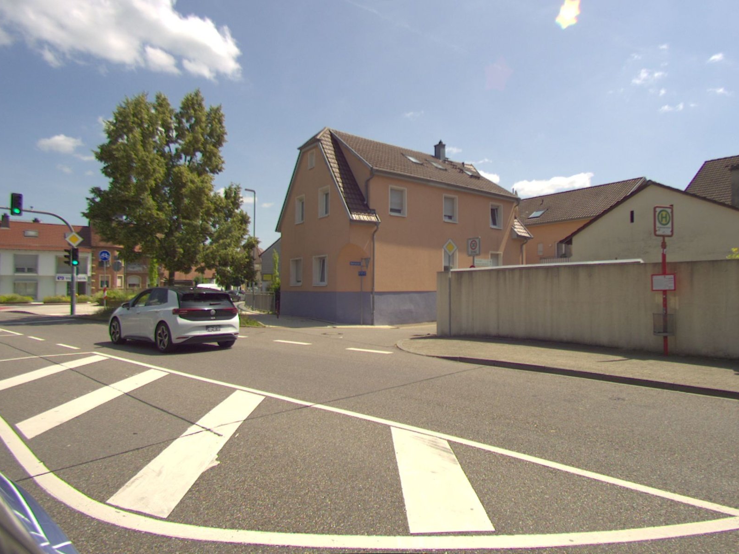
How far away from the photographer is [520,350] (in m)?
10.9

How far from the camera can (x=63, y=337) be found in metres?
15.6

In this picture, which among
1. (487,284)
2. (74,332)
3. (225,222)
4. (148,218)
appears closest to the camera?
(487,284)

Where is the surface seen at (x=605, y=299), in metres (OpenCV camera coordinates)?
(5.49, 0.51, 10.47)

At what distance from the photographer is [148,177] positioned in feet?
68.0

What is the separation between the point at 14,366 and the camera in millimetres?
9252

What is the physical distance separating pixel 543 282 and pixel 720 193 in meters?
22.7

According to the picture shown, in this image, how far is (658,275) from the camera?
961 centimetres

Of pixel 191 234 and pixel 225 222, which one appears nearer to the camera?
pixel 191 234

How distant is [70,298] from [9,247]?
837cm

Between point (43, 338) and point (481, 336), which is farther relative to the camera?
point (43, 338)

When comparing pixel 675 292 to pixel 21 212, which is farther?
pixel 21 212

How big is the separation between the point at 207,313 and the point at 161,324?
1377 millimetres

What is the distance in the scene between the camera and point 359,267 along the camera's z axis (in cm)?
2092

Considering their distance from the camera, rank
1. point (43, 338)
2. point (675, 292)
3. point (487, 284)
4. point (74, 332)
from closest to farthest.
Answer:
point (675, 292) → point (487, 284) → point (43, 338) → point (74, 332)

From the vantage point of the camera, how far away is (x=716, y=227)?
1576 centimetres

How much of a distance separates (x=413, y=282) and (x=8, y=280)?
5339cm

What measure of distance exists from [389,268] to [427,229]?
3120 mm

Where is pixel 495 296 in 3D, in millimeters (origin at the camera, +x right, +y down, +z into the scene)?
(3587, 532, 12946)

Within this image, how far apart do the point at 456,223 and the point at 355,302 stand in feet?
24.1

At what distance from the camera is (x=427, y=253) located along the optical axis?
916 inches

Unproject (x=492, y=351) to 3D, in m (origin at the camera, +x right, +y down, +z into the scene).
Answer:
(2.88, 1.70, 10.69)

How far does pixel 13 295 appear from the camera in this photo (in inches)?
2143
